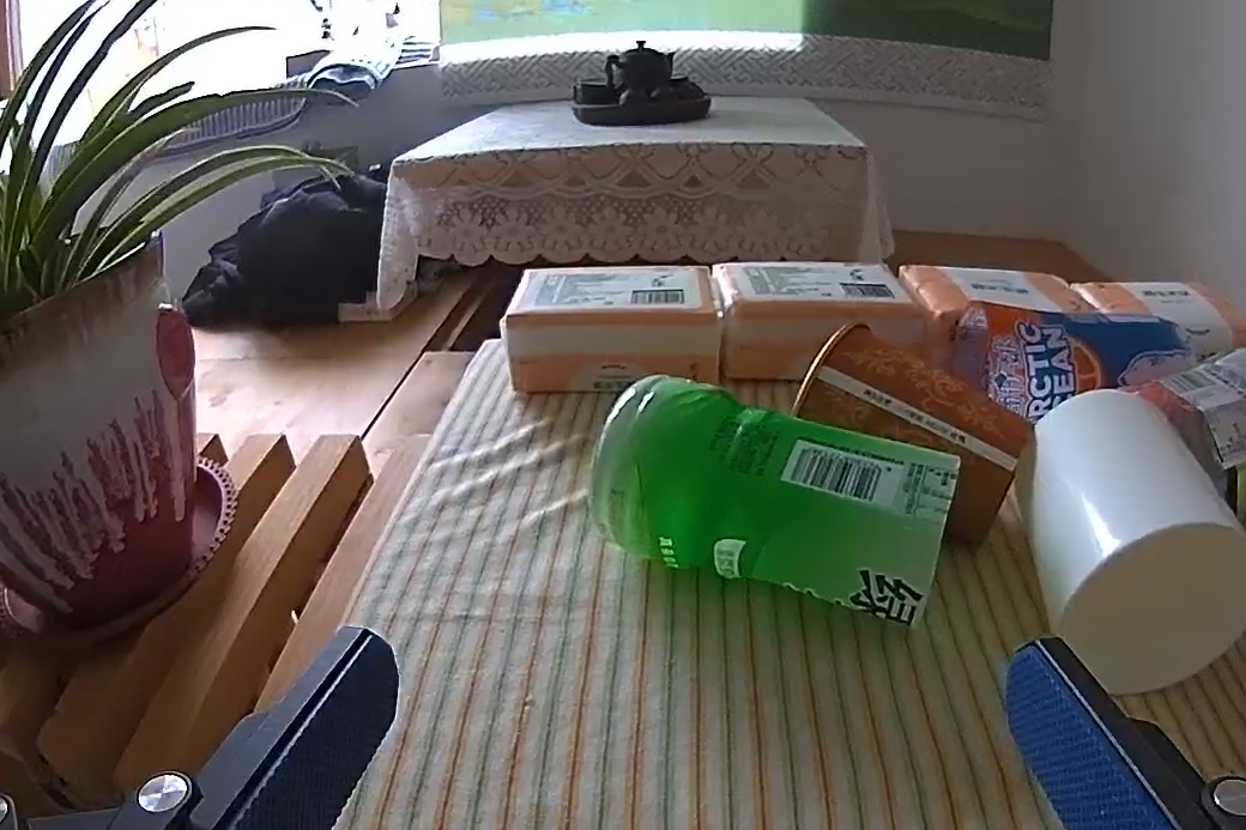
Pushing the green bottle @ column 773, row 494 over toward the white cup: right or left, camera view?
right
Which side of the green bottle @ column 773, row 494 would I tap, right or left as seen in the image, to move it farther from the white cup?
right
